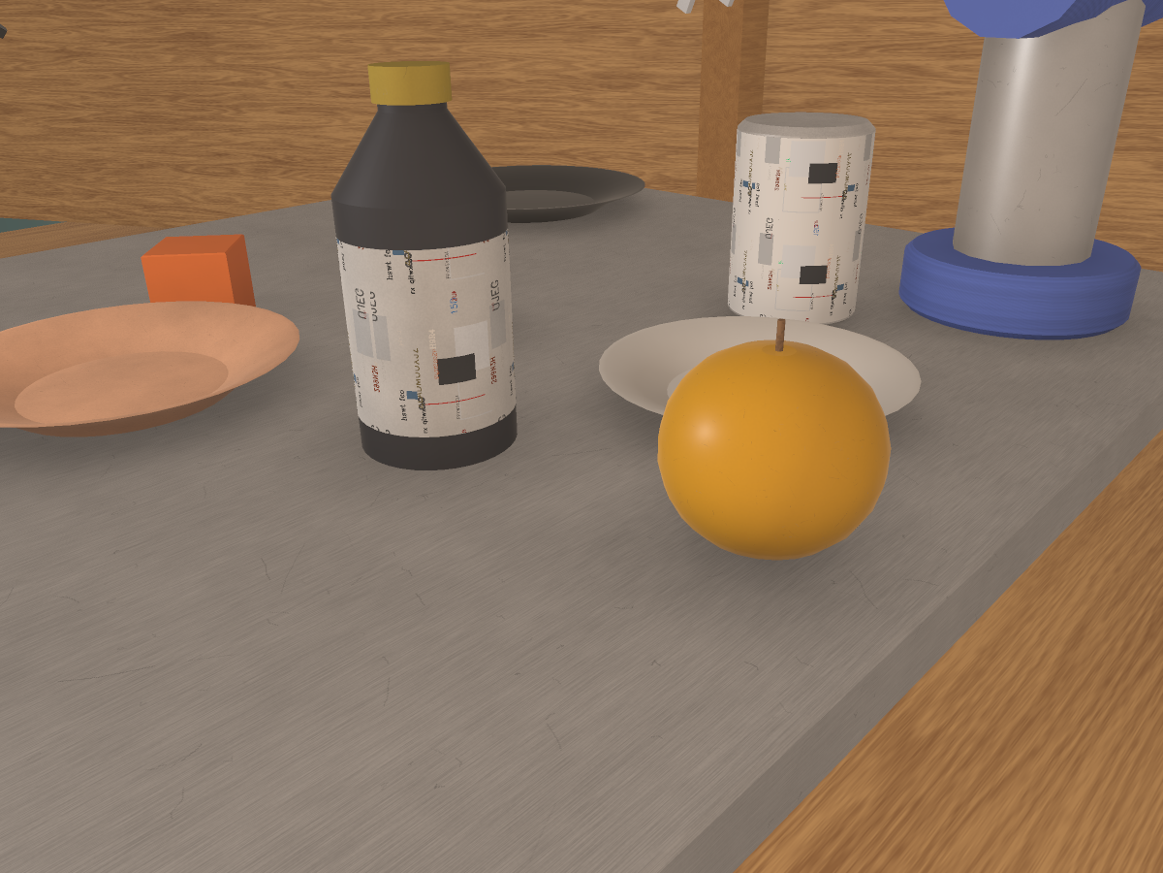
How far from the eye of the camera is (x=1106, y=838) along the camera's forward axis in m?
1.211

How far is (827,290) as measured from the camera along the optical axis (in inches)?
20.61

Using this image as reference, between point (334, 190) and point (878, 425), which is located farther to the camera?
point (334, 190)

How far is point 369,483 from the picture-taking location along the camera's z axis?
37.6 cm

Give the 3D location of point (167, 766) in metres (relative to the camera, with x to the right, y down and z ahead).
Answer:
(-0.105, 0.083, 0.239)

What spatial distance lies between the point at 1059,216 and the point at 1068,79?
0.070 meters

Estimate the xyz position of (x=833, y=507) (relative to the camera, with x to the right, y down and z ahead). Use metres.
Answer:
(0.077, 0.022, 0.289)

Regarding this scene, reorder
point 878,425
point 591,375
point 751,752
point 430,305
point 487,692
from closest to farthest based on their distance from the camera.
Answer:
point 751,752 → point 487,692 → point 878,425 → point 430,305 → point 591,375

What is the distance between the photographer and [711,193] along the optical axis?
357.6cm

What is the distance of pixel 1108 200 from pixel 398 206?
358.3cm

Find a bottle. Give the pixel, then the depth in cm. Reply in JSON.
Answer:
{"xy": [425, 279], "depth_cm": 35.2}

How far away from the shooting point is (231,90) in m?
4.059

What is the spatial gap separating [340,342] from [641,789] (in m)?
0.359

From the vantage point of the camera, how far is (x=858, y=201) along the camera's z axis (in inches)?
20.11

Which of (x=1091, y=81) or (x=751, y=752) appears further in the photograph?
(x=1091, y=81)

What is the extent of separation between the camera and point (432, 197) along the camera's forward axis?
342mm

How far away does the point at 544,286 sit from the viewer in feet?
2.039

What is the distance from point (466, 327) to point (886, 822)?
44.16 inches

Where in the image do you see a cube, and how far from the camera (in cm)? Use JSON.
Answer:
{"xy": [199, 270], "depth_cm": 53.0}
